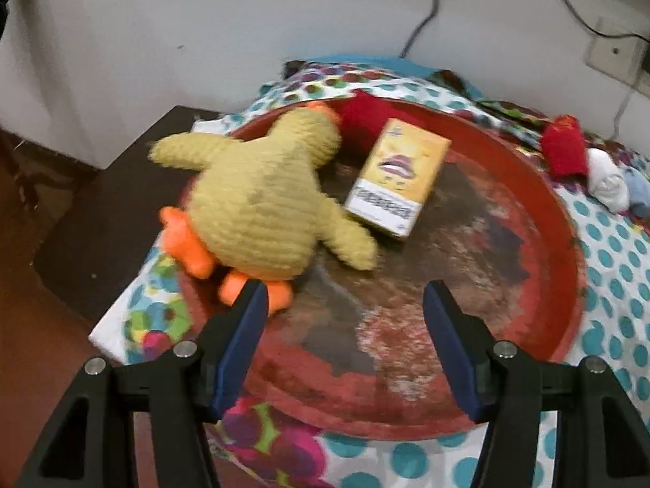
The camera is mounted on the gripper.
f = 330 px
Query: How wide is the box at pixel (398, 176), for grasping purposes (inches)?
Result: 2.2 inches
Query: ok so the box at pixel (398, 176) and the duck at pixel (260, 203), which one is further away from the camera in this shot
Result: The box
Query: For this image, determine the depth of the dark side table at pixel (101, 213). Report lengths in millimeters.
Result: 425 millimeters
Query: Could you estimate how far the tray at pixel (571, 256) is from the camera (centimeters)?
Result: 21.9 centimeters
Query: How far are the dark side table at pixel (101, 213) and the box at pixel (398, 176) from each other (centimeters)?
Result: 47.7 centimeters
